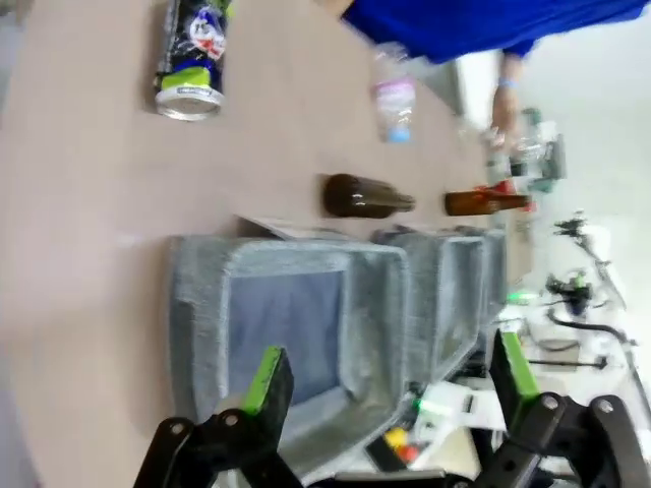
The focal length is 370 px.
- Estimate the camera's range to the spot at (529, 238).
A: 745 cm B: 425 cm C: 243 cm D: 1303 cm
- C
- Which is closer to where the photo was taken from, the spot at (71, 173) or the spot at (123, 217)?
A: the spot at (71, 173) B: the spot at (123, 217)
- A
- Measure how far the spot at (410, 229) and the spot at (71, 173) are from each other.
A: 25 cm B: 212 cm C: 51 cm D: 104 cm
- C
